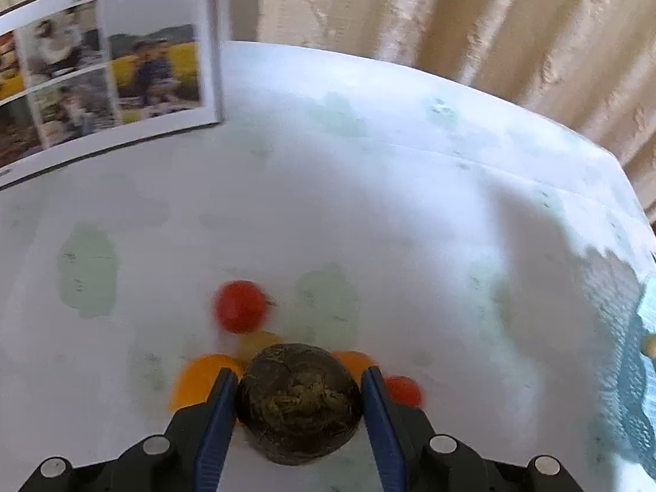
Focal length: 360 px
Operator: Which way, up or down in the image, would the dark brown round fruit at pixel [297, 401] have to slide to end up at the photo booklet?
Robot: up
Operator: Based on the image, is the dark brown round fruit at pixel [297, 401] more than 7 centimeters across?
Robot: no
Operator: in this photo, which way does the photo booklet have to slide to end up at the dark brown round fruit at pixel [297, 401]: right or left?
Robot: right
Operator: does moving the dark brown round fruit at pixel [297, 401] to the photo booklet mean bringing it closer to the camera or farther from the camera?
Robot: farther
